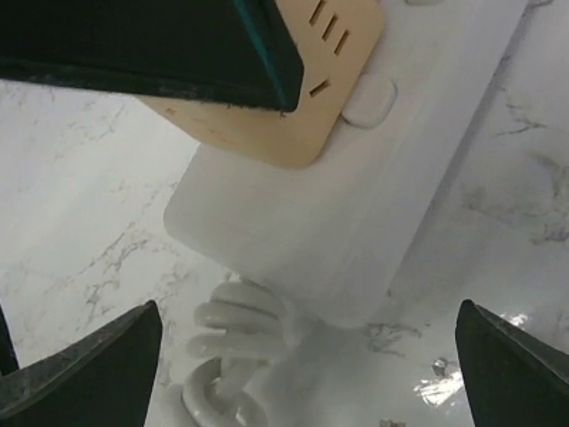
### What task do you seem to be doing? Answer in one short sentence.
I seem to be working with a plug-in device at a white power strip.

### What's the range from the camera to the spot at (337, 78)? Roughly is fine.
Approx. 15 centimetres.

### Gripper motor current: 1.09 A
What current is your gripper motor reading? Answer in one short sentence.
My gripper motor current reads 1.09 A.

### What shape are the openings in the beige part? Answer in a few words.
Short, narrow slots

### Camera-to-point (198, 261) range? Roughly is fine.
Approx. 23 centimetres.

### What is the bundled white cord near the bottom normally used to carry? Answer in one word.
Electricity

